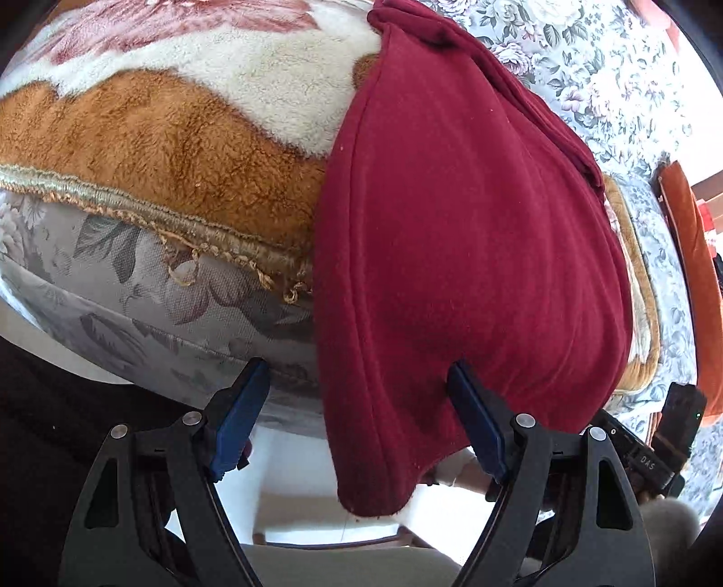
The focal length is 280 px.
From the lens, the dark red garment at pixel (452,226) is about 4.2 inches away.
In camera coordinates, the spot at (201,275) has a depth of 3.8 inches.
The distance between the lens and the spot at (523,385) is 5.0 inches.
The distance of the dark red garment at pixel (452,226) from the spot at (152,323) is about 5.4 inches.
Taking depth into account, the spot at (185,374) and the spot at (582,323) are 9.7 inches apart.
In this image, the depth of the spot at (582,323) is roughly 5.7 inches.
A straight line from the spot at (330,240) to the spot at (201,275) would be 2.2 inches long.
